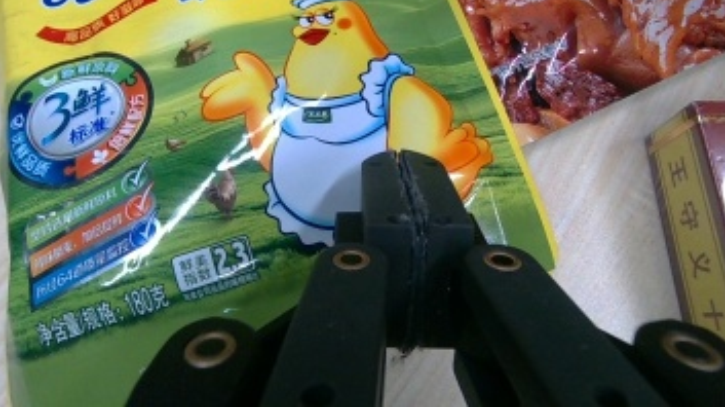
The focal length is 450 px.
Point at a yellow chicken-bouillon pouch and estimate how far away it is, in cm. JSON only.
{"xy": [233, 52], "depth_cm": 12.3}
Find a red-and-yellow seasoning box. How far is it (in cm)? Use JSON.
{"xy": [723, 144], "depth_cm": 10.3}
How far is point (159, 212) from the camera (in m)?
0.108
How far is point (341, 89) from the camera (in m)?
0.117
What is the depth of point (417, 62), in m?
0.123
